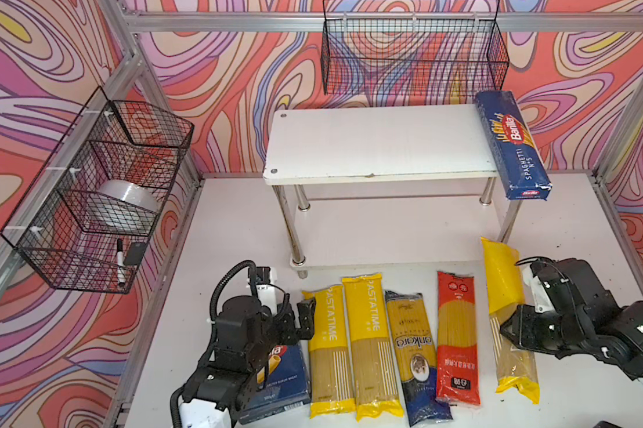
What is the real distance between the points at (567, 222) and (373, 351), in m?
0.631
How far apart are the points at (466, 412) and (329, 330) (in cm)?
31.5
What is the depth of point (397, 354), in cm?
88.2
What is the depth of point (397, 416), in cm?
81.0
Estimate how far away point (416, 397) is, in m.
0.820
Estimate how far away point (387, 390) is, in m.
0.828
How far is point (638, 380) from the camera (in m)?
0.503
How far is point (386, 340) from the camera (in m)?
0.901
